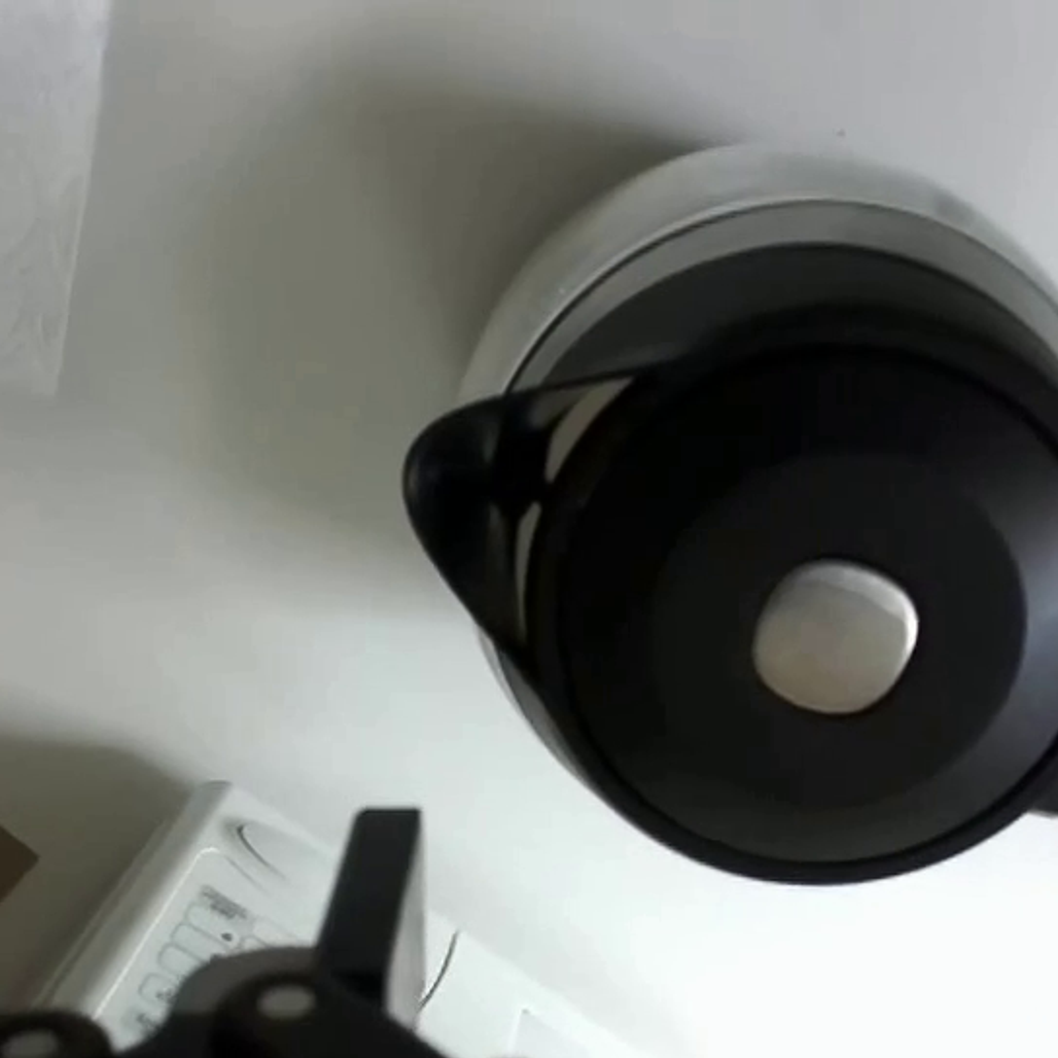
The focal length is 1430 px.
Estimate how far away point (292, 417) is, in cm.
46.1
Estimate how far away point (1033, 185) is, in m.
0.42
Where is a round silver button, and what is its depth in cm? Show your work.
Pixel: (837, 634)
Edge pixels: (763, 614), (907, 662)
Size in the image = sqrt((907 - 763)^2 + (662 - 614)^2) = 152 px
True size: about 2.6 cm
Depth = focal length * true size / size in the image = 1430 * 2.6 / 152 = 24.5 cm
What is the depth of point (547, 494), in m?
0.25
